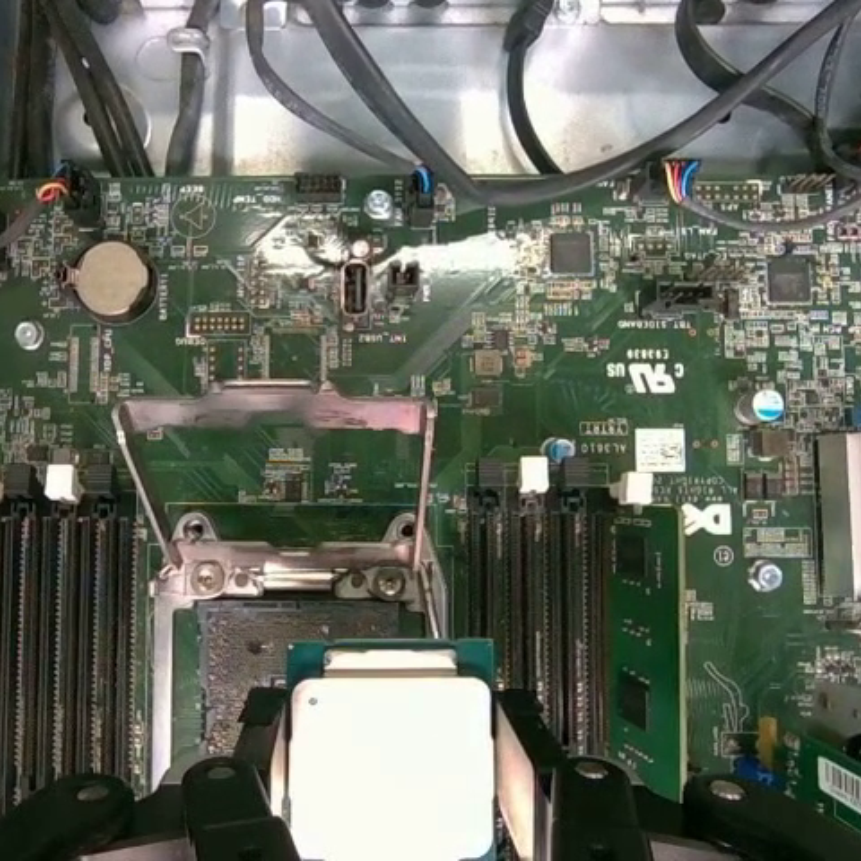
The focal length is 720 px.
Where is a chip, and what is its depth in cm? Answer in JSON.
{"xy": [788, 273], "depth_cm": 18.8}
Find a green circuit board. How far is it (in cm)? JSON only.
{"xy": [612, 323], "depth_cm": 18.9}
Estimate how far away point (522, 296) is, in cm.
19.0
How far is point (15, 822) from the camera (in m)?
0.095
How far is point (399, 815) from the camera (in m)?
0.140
